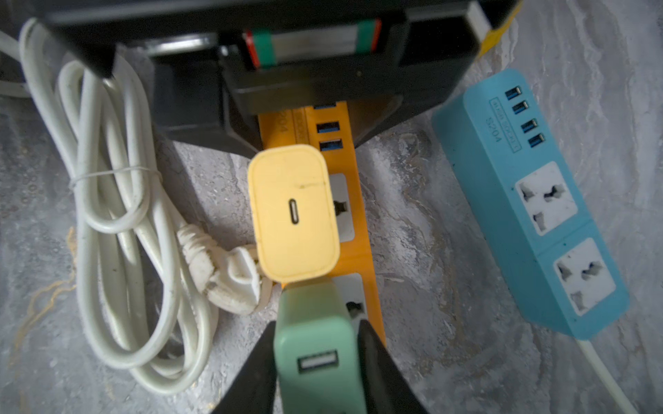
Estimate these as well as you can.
Query: If the yellow plug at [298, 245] rolls and bumps the blue power strip at [560, 272], does the blue power strip at [560, 272] get pushed right or left as the camera sees it?
a: left
b: right
Result: b
Query: In image coordinates where y increases downward, which object has the bigger y value: the yellow plug or the orange power strip at [286, 127]?
a: the yellow plug
b: the orange power strip
Result: a
Query: Is this statement true or false: the blue power strip at [560, 272] is larger than the yellow plug in real life?
a: true
b: false
Result: a
Query: Which side of the yellow plug, right or left from the camera's view, is farther from the blue power strip at [560, 272] for a hand to reach in?
a: left
b: right
Result: a
Query: If held right in front of the wrist camera, which would block more of the view, the blue power strip at [560, 272] or the yellow plug?
a: the blue power strip
b: the yellow plug
Result: a
